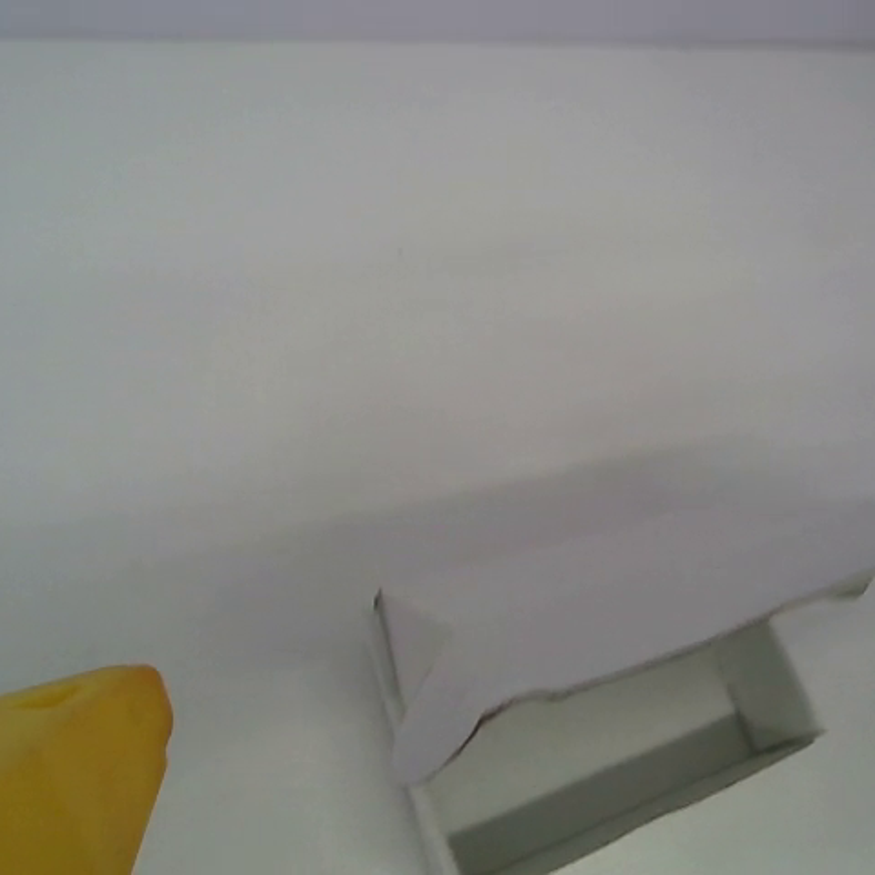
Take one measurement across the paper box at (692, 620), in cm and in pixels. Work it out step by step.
Real size ≈ 12.5 cm
Edge pixels: (665, 514), (734, 781)
Size in pixels = √((734 - 665)² + (781 - 514)²) = 276 px
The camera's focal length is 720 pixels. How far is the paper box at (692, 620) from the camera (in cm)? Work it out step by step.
Distance from the camera = focal length · real size / size in pixels = 720 · 12.5 / 276 = 32.6 cm
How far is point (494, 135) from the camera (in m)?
0.517
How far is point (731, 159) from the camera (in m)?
0.566
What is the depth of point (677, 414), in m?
0.407
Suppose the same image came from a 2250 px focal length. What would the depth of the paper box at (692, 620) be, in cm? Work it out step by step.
Distance from the camera = focal length · real size / size in pixels = 2250 · 12.5 / 276 = 101.9 cm
